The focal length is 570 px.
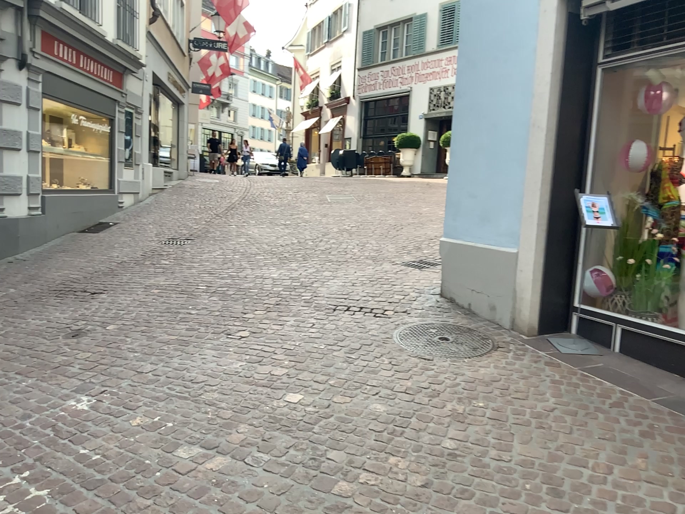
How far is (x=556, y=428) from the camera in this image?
2.84 m

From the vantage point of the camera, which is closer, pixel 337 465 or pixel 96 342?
pixel 337 465

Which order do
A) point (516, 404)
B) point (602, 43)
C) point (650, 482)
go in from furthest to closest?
point (602, 43), point (516, 404), point (650, 482)

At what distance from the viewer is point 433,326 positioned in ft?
14.6

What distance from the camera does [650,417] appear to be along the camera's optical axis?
298 cm

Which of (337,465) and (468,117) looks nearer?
(337,465)

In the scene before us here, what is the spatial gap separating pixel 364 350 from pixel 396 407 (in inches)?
33.7

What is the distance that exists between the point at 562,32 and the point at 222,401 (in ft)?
11.5

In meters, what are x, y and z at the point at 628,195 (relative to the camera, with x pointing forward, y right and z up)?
(4.48, 2.31, 0.49)

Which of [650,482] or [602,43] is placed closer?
[650,482]

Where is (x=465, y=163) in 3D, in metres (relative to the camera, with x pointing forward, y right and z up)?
(4.82, 1.10, 0.80)

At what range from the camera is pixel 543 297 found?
4.39m

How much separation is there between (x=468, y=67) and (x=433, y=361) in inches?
102

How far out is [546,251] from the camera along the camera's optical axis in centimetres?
433

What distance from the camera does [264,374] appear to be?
3482mm

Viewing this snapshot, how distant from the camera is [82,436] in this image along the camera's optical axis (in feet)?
9.12

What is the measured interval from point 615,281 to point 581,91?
57.0 inches

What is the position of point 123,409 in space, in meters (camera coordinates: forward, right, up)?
(3.06, -1.16, -0.82)

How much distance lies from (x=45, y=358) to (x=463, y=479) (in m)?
2.92

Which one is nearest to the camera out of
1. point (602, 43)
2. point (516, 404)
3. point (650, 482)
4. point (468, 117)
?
point (650, 482)

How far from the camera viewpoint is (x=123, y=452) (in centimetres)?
262

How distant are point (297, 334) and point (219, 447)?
161 centimetres

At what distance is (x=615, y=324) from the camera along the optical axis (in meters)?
4.04
